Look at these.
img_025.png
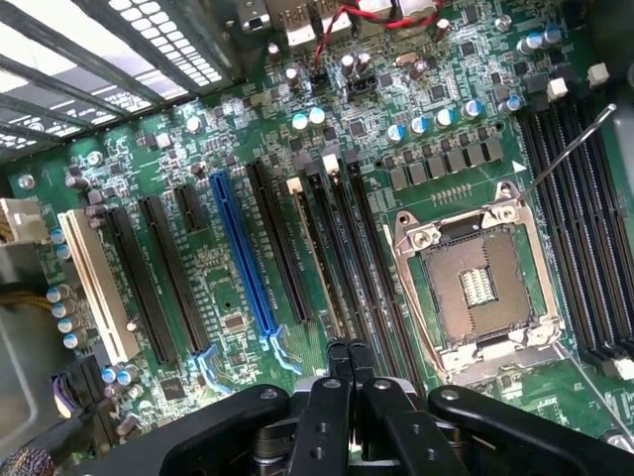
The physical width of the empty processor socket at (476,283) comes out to 4.8 cm.
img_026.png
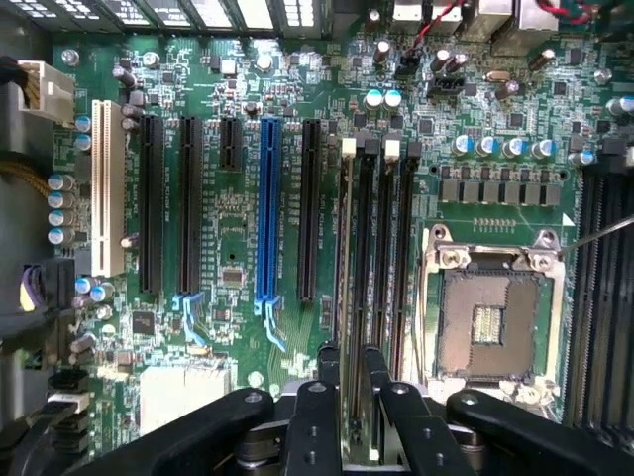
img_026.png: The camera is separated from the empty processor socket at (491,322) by 20.2 cm.
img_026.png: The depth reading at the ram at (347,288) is 20.0 cm.
